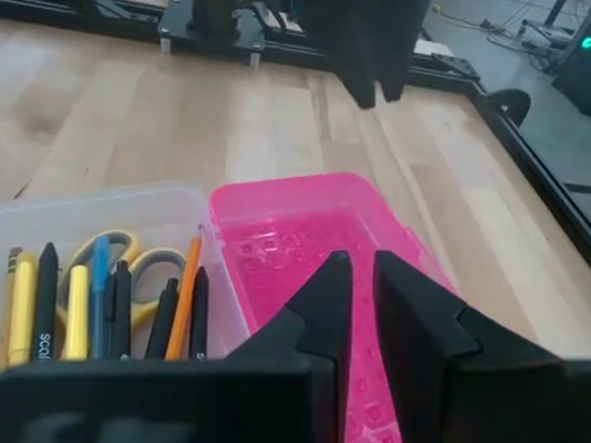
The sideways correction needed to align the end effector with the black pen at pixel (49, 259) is 17.5cm to the left.
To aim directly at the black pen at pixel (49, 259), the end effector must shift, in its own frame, down.
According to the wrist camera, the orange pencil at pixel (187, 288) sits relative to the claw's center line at 8.4cm down.
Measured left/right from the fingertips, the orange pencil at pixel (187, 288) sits 9.4cm to the left.
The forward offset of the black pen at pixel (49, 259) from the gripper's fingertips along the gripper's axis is 13.1cm.
